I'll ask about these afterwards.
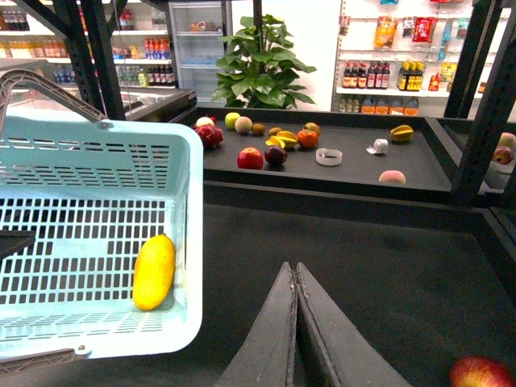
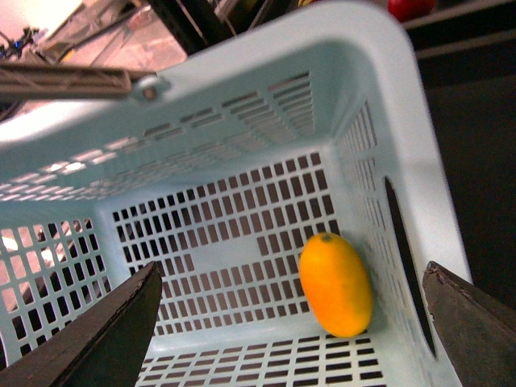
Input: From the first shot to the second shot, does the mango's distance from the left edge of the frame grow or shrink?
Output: Grow.
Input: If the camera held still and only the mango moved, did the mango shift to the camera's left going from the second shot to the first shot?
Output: Yes.
